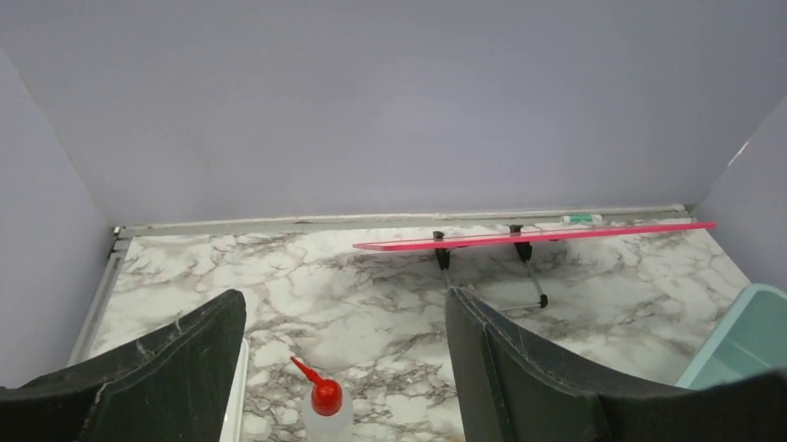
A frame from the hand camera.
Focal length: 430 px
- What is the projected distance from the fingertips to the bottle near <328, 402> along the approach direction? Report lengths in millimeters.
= 80
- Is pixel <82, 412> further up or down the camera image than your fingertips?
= down
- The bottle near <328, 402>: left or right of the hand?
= left
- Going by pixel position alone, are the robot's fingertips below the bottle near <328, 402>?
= no
